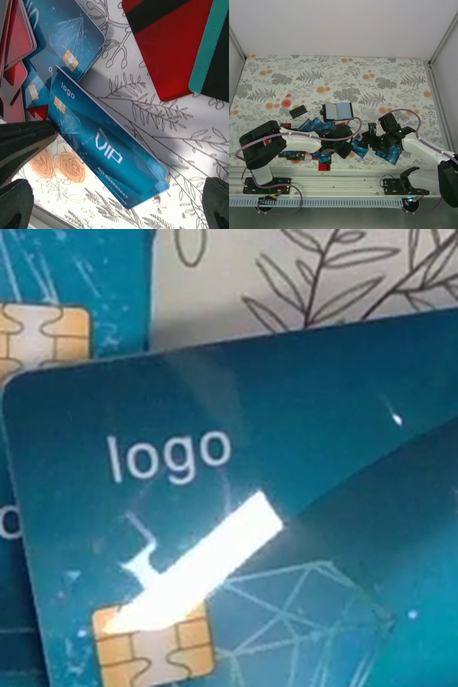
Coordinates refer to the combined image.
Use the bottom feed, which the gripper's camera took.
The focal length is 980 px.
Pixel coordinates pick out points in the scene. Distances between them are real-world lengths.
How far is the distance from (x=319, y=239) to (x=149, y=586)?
0.045m

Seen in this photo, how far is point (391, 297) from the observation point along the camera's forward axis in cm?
11.3

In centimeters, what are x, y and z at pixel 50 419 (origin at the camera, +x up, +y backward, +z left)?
(0.3, -9.1, 1.7)

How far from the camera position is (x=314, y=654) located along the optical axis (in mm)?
96

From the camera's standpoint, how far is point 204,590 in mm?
94

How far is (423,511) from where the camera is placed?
9.9 centimetres

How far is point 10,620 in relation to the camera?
0.298 ft

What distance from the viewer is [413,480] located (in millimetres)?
99

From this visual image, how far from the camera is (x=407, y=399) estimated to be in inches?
3.90

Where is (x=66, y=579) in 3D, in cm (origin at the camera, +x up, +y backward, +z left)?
(-1.2, -9.1, 1.6)

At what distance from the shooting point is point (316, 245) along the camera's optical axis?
0.112 meters

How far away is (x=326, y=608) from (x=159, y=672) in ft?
0.058
